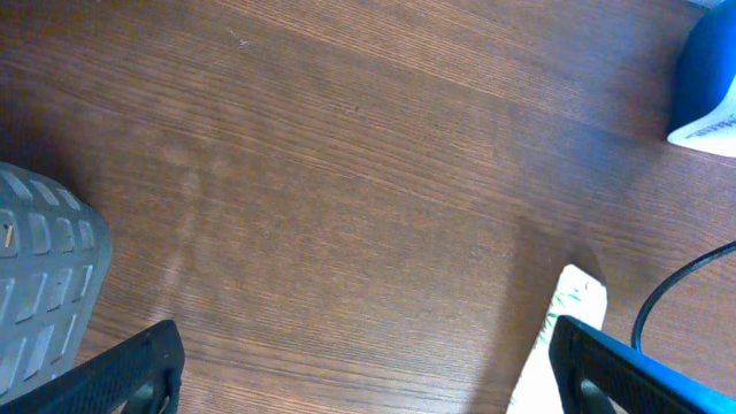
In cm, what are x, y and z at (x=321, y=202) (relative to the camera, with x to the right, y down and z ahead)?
(-3.8, -0.4, 29.9)

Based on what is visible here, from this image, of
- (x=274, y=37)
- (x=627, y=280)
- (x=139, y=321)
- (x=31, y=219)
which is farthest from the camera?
(x=627, y=280)

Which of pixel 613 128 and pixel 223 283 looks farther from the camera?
pixel 613 128

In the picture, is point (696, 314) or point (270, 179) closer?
point (270, 179)

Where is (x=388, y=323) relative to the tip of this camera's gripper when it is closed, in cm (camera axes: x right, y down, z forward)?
(1.6, 5.9, 20.3)

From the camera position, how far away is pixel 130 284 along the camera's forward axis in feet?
0.911

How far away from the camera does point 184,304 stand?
0.923 ft

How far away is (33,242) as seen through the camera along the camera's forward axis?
0.179 metres

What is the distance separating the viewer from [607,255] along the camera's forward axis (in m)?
0.325

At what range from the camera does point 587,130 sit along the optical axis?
13.03 inches

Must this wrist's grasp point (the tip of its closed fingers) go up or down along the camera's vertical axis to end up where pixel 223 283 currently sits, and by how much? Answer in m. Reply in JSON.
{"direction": "down", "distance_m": 0.024}

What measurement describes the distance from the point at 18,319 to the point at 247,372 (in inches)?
5.87

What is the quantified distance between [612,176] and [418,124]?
0.182m

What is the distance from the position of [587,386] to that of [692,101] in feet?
1.143

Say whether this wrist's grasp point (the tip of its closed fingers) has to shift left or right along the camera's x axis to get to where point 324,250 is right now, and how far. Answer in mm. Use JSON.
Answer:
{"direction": "left", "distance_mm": 34}

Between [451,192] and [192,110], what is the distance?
0.218 metres

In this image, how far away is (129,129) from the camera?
0.935 ft

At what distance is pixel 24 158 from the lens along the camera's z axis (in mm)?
275

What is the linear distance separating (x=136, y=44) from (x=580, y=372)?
13.83 inches

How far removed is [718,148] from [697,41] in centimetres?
9.6

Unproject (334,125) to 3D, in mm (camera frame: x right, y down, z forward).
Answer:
(-29, -67, 304)

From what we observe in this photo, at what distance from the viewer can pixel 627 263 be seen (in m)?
0.327

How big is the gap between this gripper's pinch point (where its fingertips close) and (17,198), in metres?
0.190

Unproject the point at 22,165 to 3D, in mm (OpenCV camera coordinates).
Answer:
(-257, -32, 274)

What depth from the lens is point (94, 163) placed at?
0.280 metres

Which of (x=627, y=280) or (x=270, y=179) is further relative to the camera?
(x=627, y=280)

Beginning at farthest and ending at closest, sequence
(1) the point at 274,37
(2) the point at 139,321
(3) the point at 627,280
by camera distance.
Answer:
1. (3) the point at 627,280
2. (1) the point at 274,37
3. (2) the point at 139,321
